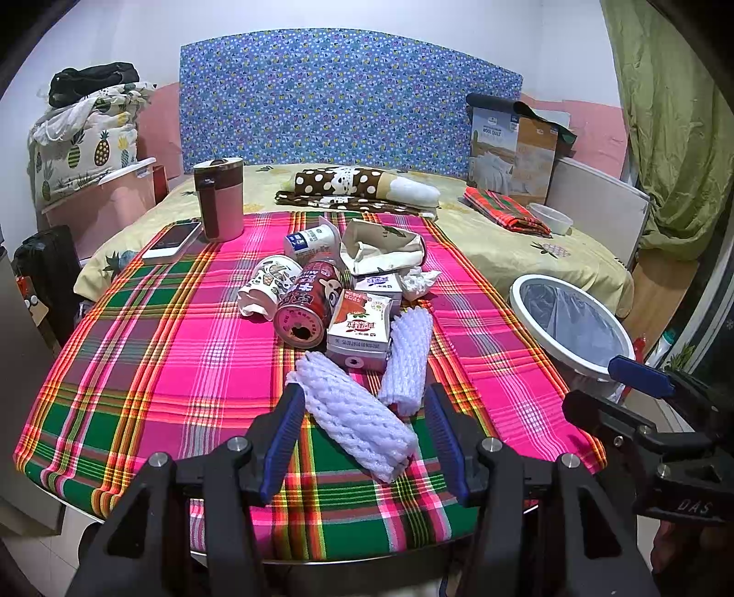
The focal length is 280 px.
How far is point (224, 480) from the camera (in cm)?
5.9
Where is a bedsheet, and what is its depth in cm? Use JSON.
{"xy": [500, 253], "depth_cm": 69.7}
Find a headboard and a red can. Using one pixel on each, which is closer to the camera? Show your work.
Headboard: pixel (281, 96), depth: about 106.8 cm
Red can: pixel (302, 318), depth: about 23.9 cm
Comparison: 23.9 < 106.8
Closer to the camera: red can
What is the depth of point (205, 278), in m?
0.334
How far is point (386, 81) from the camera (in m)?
1.086
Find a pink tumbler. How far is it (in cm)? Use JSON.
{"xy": [218, 179], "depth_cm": 35.4}
